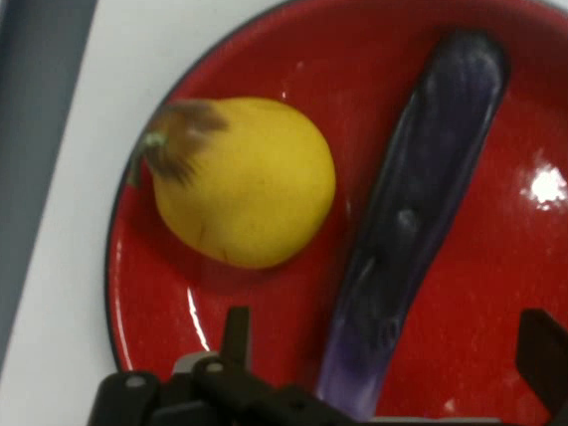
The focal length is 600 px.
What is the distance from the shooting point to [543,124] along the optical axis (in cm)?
25.7

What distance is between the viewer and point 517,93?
258mm

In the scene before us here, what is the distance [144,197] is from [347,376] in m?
0.120

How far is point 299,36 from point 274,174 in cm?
7.6

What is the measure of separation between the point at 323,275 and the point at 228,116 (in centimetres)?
9.5

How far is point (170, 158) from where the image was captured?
0.216m

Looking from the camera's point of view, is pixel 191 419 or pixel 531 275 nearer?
pixel 191 419

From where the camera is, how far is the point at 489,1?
24.2 cm

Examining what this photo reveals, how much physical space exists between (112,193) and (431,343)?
0.169 m

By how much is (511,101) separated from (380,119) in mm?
56

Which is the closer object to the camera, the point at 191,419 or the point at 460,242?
the point at 191,419

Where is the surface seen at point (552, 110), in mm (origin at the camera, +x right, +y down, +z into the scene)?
(112, -43, 254)

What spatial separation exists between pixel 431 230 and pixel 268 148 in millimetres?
80

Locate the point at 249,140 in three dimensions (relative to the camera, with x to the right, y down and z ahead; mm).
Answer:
(-13, -26, 219)

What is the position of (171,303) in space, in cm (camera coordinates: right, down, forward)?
(-5.2, 4.2, 28.1)

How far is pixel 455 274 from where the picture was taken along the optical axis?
265 millimetres

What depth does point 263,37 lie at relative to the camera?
264mm

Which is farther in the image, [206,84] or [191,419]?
[206,84]

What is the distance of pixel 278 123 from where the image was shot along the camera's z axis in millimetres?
226

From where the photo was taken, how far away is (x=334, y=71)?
271mm

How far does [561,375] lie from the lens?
0.474ft
